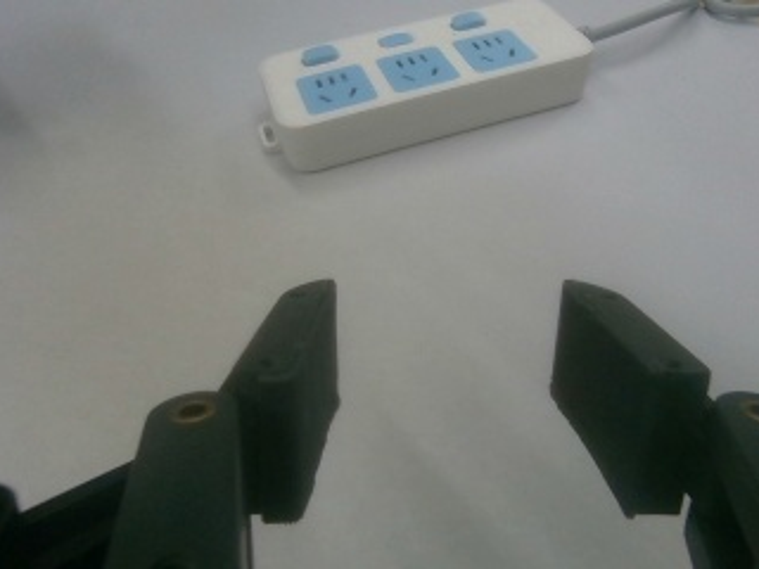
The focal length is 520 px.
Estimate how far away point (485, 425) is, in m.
0.17
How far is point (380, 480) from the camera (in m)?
0.17
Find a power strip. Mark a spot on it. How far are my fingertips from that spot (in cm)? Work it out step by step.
Where the fingertips would meet: pixel (443, 314), depth ≈ 11.2 cm
Power strip: pixel (430, 79), depth ≈ 25.0 cm
Forward = object depth − fingertip depth = 25.0 − 11.2 = 13.8 cm
Right of the fingertips ≈ 0.5 cm
Down from the fingertips ≈ -10.6 cm
Distance = √(forward² + right² + down²) = √(13.8² + 0.5² + (-10.6)²) = 17.4 cm
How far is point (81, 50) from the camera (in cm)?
34.7
